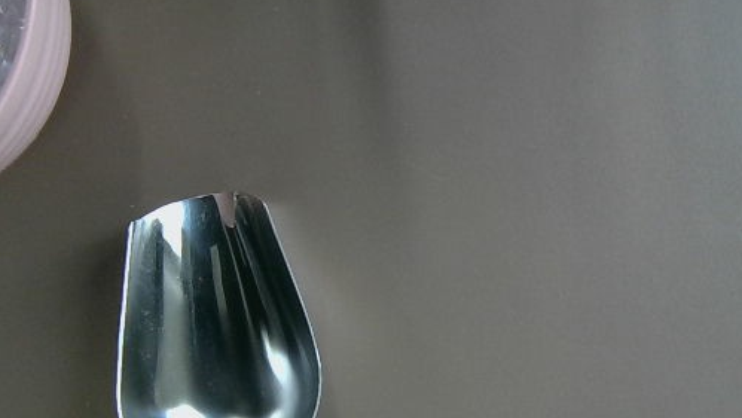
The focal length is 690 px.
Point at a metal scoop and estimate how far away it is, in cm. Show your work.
Pixel: (220, 366)
Endpoints: (118, 413), (314, 413)
Apparent span = 314 - 118 = 196 px
Real span: about 9.2 cm
Distance from the camera = focal length * real span / apparent span = 690 * 9.2 / 196 = 32.4 cm
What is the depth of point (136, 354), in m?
0.330
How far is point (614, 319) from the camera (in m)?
0.365
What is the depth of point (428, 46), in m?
0.363
